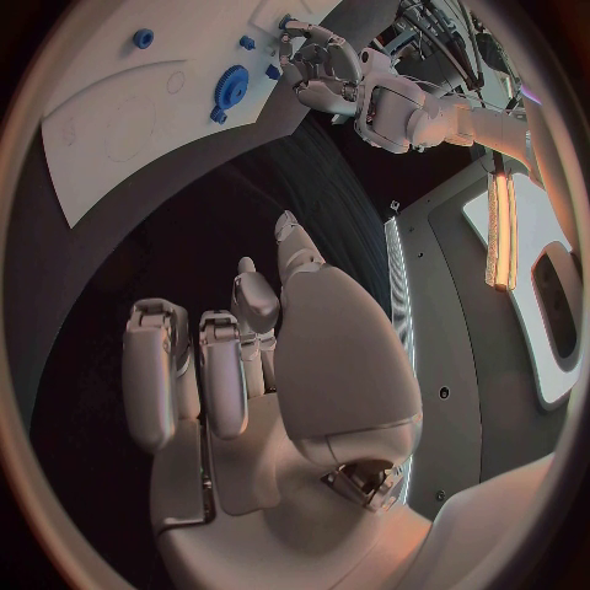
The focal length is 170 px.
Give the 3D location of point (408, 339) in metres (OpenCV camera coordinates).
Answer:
(1.221, 0.373, 1.427)

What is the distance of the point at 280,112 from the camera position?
15.16 inches

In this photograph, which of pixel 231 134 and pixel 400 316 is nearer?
pixel 231 134

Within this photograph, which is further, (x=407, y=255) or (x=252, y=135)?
(x=407, y=255)

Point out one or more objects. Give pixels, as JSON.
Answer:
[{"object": "palm cover", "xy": [338, 357]}]

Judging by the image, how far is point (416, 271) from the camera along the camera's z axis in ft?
5.718

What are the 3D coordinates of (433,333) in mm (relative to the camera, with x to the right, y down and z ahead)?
(1407, 308, 1253)

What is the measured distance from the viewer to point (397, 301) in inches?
69.08

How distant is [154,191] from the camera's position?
7.89 inches

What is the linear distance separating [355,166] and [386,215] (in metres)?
0.949

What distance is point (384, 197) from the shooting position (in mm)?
2497

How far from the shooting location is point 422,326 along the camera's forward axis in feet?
4.539

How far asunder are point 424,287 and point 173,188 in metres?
2.203

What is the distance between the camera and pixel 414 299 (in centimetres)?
159.6

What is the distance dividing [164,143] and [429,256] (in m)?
2.454

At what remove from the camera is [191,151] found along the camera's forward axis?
8.69 inches

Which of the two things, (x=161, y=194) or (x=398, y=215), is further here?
(x=398, y=215)

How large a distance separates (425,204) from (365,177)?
3.582 feet
